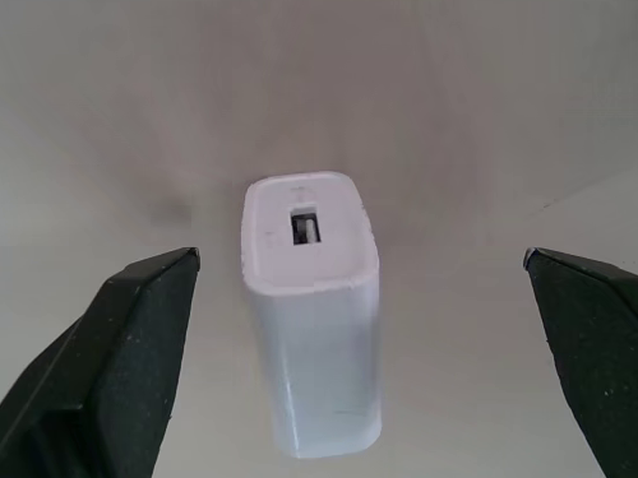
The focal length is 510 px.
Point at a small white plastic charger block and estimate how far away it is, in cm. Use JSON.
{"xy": [310, 309], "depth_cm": 8.4}
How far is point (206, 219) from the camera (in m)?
0.111
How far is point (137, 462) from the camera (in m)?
0.070
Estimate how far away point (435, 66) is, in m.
0.095
